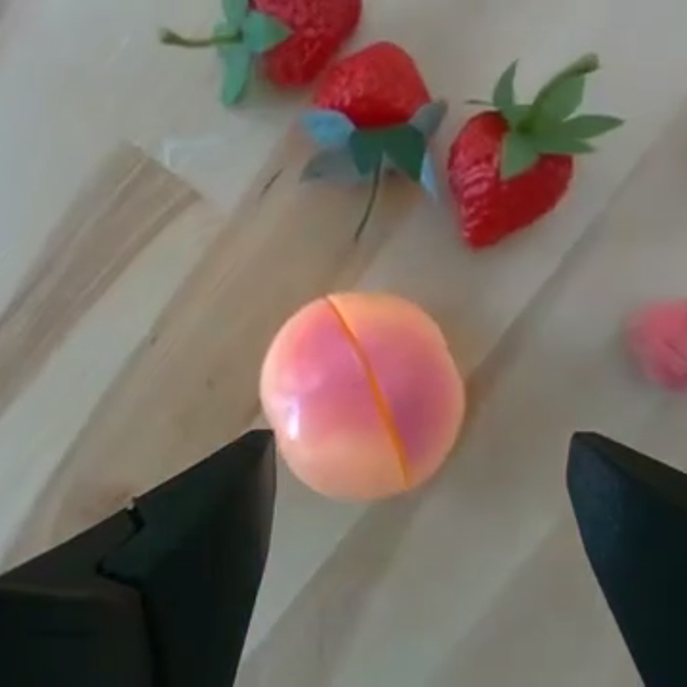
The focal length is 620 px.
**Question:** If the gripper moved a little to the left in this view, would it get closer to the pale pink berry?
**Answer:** no

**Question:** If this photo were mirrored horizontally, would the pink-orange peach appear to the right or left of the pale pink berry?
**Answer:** right

